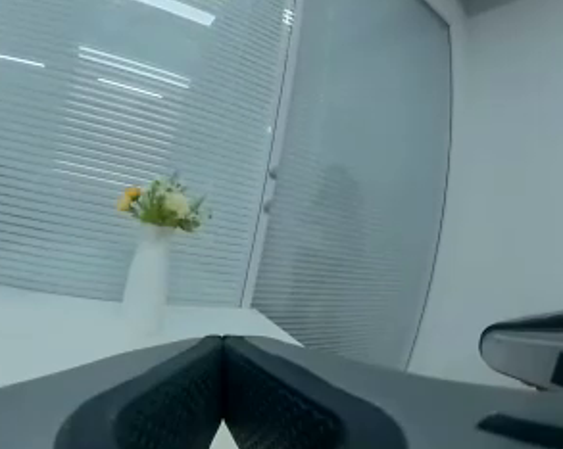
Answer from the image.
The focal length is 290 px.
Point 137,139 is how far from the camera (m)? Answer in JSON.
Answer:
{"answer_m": 0.64}
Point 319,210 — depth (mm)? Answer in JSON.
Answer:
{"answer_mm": 1002}
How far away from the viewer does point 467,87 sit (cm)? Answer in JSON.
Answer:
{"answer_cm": 159}
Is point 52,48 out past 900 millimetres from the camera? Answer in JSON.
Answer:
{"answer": false}
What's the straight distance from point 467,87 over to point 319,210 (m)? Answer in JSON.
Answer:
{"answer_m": 1.42}
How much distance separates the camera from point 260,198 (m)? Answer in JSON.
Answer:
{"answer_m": 0.86}
